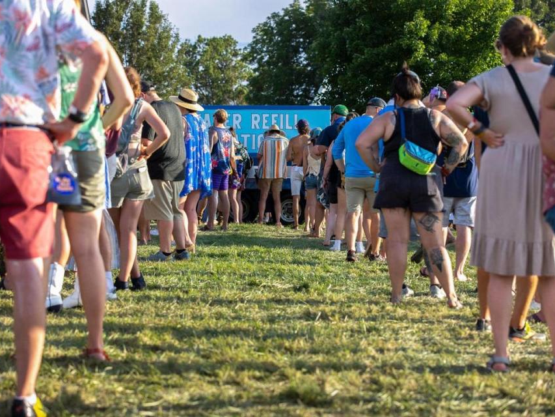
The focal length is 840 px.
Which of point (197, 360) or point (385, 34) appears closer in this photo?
point (197, 360)

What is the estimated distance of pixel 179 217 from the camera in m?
9.84

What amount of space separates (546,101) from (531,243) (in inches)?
48.6

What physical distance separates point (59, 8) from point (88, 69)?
0.28 metres

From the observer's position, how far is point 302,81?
5921cm

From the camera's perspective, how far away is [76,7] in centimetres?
386

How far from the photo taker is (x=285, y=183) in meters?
19.2

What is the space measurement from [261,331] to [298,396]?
5.37ft

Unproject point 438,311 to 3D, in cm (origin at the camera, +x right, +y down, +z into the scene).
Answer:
(127, 81, 659)

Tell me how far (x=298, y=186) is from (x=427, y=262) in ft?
34.3

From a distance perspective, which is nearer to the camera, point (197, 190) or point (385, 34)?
point (197, 190)

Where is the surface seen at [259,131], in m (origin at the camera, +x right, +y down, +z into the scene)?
(-0.45, -1.98, 21.71)

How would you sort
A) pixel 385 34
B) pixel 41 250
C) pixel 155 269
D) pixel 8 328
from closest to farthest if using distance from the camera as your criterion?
pixel 41 250 < pixel 8 328 < pixel 155 269 < pixel 385 34

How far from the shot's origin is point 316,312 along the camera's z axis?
20.8ft

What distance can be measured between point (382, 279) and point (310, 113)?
12.8 meters

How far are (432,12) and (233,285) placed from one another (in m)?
36.2

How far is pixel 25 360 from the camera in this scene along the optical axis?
11.4 feet

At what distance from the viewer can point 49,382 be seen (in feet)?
13.4

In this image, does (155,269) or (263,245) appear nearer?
(155,269)

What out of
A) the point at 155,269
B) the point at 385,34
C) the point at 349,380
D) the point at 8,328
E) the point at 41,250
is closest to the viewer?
the point at 41,250

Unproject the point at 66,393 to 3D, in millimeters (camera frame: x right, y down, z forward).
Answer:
(-969, 851, 3867)

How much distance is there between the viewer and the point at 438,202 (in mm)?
6704

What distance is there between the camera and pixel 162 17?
5067cm
